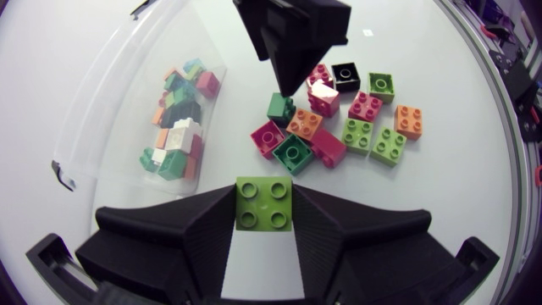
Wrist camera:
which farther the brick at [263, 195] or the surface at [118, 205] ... The surface at [118, 205]
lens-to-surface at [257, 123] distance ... 25 cm
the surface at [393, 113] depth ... 19 cm
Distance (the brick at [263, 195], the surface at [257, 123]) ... 16 cm
